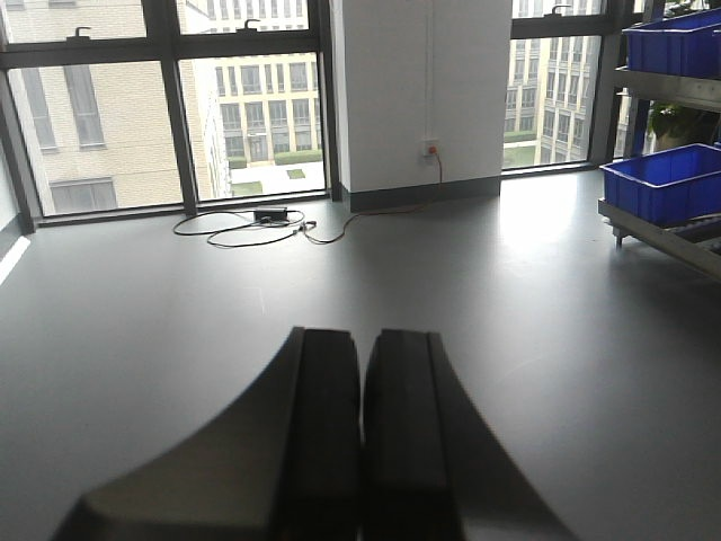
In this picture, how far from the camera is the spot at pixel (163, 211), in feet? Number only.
9.9

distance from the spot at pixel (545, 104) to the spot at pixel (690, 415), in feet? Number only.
7.9

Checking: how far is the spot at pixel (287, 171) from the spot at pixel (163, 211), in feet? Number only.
2.4

